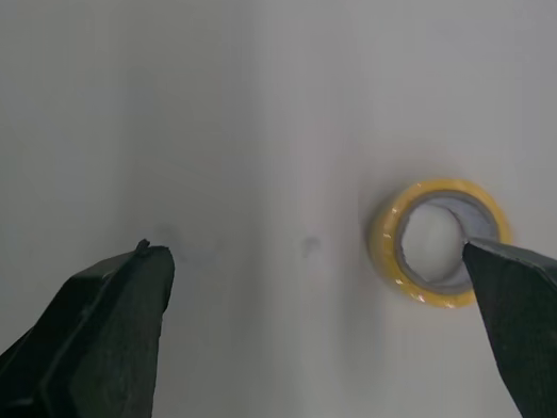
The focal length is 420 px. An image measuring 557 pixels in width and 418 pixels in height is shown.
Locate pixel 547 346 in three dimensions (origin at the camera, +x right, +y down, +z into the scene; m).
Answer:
(0.044, 0.022, 0.067)

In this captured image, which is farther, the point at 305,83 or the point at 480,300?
the point at 305,83

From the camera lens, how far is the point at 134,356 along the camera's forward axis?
73 millimetres

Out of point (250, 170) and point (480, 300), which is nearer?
point (480, 300)

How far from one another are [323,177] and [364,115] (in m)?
0.03

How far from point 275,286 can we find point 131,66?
9.6 centimetres

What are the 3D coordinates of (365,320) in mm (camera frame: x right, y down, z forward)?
(30, 38, 144)

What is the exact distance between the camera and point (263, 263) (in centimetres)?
14.6

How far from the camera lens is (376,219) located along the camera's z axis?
15.0cm

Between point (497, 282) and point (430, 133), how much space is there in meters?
0.09

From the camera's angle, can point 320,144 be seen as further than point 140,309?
Yes

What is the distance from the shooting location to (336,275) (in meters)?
0.15

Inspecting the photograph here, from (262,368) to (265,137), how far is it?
0.265 feet

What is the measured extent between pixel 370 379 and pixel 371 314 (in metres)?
0.02

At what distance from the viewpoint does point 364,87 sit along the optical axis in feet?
0.52

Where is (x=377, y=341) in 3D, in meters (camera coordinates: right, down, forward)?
(0.034, 0.045, 0.142)

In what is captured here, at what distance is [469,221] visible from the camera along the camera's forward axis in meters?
0.15

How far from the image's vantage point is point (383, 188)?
15.2cm

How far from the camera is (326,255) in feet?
0.49

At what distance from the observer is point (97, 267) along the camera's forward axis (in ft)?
0.25
